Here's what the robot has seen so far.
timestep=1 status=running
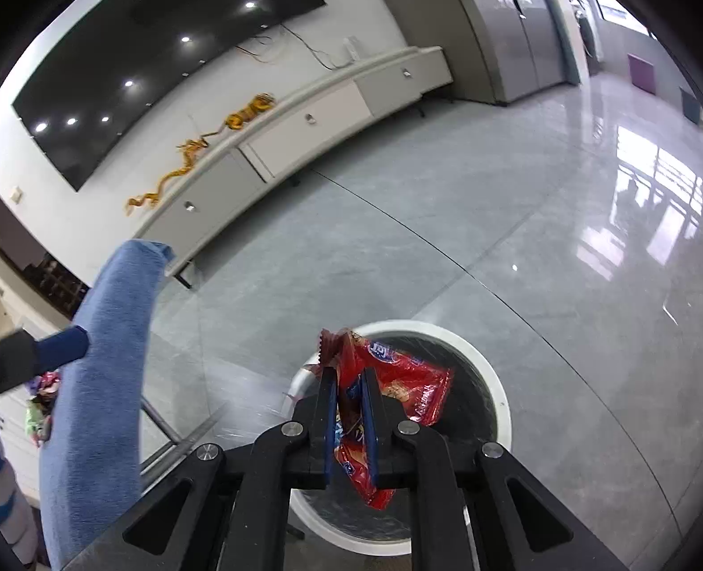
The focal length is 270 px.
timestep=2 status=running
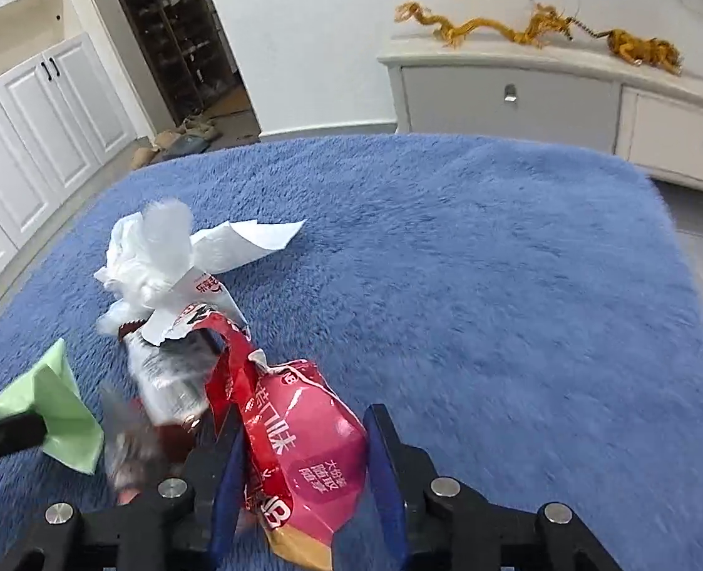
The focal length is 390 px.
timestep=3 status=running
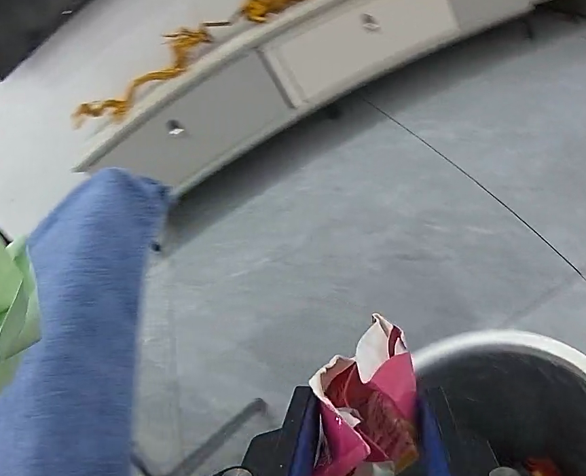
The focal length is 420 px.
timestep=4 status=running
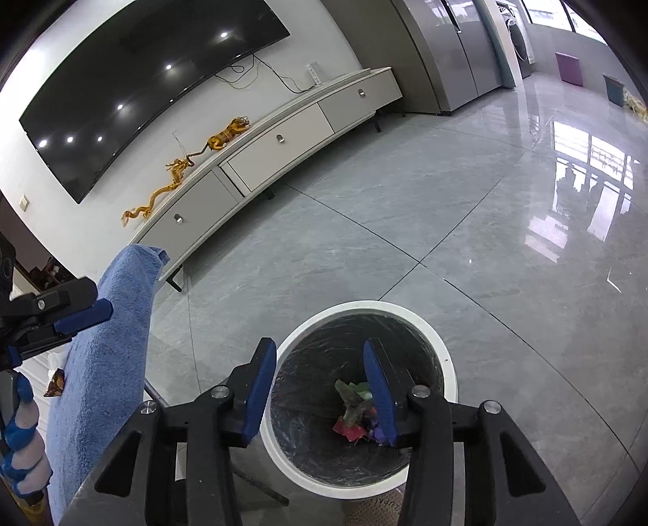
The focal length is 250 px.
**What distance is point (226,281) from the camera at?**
Approximately 106.4 cm.

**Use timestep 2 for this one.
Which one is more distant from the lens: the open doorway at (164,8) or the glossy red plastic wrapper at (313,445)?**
The open doorway is more distant.

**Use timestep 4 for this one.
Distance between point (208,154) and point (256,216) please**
My estimate is 46.5 cm.

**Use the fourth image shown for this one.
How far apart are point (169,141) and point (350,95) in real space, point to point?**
My estimate is 106.1 cm.

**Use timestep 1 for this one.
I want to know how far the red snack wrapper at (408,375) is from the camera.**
Around 13.7 cm.

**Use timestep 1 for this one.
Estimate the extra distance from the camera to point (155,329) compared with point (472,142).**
Roughly 19.6 cm farther from the camera.

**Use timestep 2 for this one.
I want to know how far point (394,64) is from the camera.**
Its depth is about 87.1 cm.

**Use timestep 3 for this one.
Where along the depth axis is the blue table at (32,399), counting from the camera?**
Maybe 22.4 cm.

